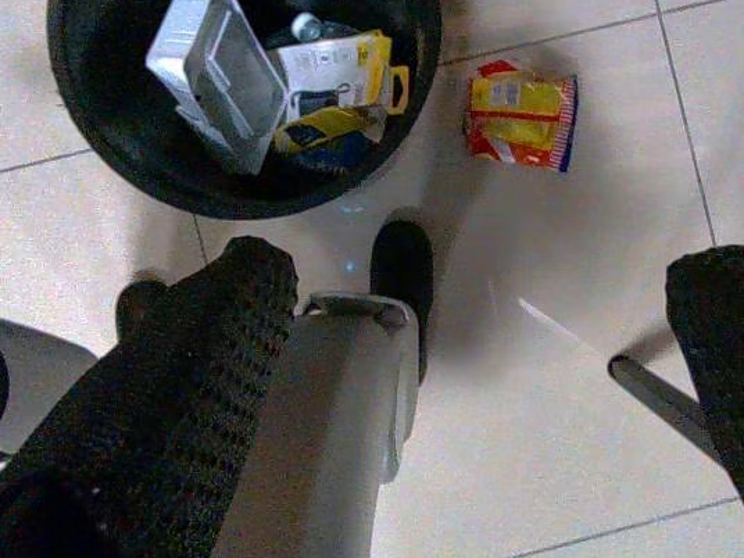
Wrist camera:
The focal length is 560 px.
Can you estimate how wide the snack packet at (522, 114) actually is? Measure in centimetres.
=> 11.2 cm
